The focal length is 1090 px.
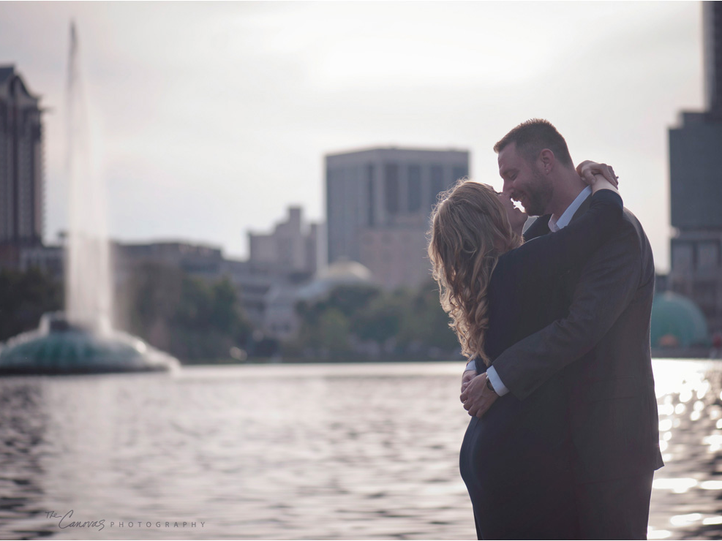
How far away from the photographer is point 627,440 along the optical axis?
3.61m

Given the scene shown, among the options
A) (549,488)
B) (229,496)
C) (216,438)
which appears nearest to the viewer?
(549,488)

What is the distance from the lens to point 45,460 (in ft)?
47.6

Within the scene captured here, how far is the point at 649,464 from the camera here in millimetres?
3681

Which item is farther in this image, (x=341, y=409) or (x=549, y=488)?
(x=341, y=409)

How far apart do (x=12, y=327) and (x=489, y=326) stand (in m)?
78.7

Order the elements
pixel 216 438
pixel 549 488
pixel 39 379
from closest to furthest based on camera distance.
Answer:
1. pixel 549 488
2. pixel 216 438
3. pixel 39 379

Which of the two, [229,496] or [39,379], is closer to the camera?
[229,496]

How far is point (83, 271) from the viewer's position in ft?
214

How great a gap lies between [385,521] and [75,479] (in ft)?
15.5

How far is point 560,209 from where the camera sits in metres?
3.98

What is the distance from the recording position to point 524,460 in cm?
359

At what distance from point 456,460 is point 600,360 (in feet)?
34.2

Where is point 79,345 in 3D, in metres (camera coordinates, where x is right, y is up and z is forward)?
(-14.89, -3.97, 57.64)

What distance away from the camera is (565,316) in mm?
3650

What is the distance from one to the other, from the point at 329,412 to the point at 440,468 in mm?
11610

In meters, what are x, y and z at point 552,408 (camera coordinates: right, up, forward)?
(0.63, -0.46, 3.61)

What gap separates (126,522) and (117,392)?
26.7 metres

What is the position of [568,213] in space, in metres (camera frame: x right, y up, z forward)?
(0.75, 0.20, 3.92)

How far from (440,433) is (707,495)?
7.90m

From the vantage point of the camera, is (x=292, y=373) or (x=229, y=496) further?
(x=292, y=373)

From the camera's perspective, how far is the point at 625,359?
3655mm

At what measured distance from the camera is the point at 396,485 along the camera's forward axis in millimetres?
11518
